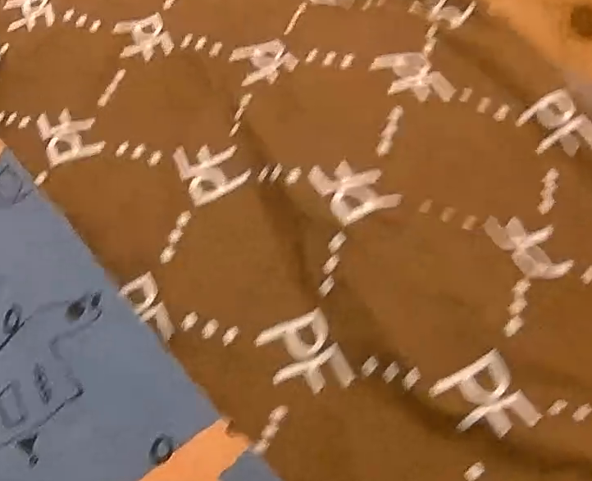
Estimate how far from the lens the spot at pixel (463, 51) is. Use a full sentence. The distance from the camera to the spot at pixel (463, 51) comes out to 29.0 cm.
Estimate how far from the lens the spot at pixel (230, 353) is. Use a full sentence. The distance from the camera to the spot at pixel (230, 353) comes out to 22.3 cm.
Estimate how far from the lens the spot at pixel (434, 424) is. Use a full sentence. The distance from the camera to the spot at pixel (434, 424) comes out to 19.0 cm.
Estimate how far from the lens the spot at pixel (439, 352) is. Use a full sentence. The distance from the camera to the spot at pixel (439, 352) comes out to 20.6 cm.
